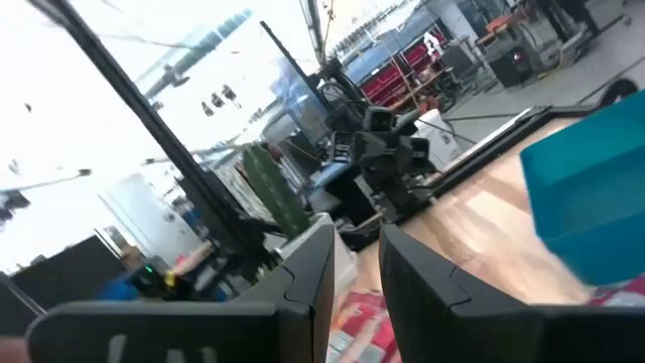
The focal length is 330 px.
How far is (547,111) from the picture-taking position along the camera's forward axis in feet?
2.274

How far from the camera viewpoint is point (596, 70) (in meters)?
2.718

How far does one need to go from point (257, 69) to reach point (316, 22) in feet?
2.916

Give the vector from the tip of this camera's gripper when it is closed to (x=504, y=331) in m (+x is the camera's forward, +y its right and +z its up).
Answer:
(-0.064, 0.015, -0.002)

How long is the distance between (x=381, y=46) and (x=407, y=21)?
453 millimetres

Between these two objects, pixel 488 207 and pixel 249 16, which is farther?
pixel 249 16

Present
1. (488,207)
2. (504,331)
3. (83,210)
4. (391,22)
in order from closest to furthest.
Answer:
(504,331) < (488,207) < (83,210) < (391,22)

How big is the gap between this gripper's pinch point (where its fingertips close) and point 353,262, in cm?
57.9

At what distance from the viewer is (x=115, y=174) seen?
139.90 inches

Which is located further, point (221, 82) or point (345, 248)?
point (221, 82)

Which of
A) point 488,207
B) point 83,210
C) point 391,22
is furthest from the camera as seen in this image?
point 391,22

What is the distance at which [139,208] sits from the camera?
11.705ft

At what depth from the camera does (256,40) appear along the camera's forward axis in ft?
12.783

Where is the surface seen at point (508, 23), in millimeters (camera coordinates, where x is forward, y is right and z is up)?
(3529, 2024, 1734)

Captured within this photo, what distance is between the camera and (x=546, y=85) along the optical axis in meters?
3.148

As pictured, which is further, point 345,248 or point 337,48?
point 337,48

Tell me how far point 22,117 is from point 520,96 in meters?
4.860

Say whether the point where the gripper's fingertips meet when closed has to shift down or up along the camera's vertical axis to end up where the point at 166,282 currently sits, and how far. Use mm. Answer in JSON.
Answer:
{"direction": "down", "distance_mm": 260}

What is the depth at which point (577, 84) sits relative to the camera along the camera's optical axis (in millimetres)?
2705

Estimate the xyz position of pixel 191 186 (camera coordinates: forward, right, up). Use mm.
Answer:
(743, -296, -6)

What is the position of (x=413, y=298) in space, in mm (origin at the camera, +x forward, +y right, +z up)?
(77, 21, -27)

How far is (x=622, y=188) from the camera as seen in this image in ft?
1.260

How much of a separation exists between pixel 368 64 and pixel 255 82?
5.160 ft

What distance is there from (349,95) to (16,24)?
10.667 feet

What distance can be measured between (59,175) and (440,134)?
3.689 meters

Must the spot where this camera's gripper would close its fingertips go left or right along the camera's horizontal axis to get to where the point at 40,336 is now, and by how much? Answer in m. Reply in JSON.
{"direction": "left", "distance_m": 0.041}

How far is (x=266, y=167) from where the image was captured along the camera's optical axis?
66.5 cm
